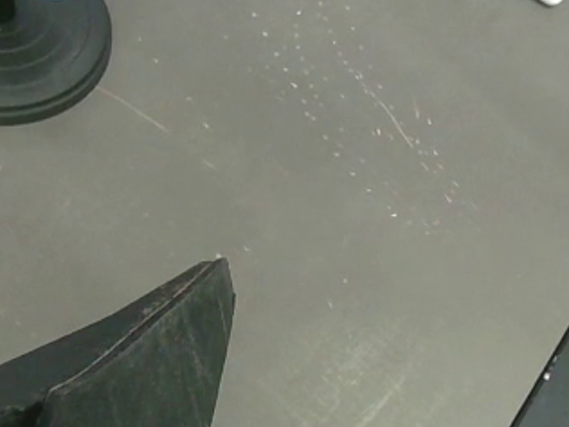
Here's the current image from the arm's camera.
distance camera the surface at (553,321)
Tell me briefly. Maybe 43.7 cm.
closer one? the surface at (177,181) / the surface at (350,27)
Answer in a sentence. The surface at (177,181) sits closer.
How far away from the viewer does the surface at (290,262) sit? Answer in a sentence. The depth is 40.4 cm.
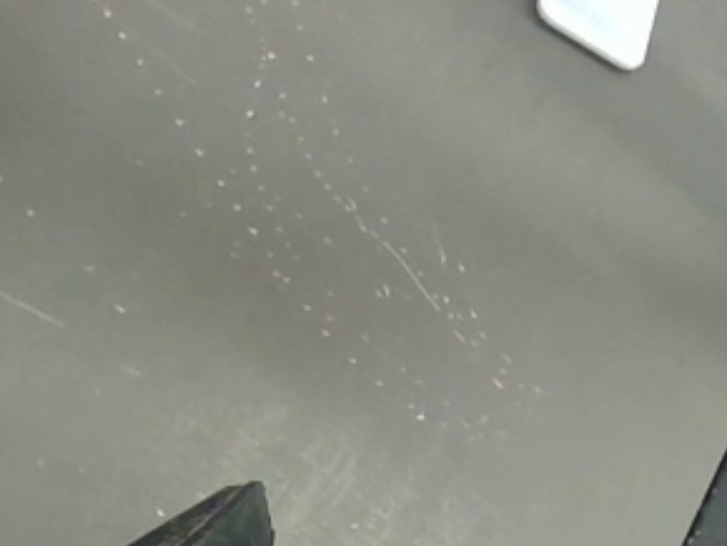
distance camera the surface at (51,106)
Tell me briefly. Maybe 40.8 cm.
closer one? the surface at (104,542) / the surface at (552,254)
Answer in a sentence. The surface at (104,542) sits closer.
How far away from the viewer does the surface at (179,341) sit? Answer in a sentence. The depth is 38.6 cm.
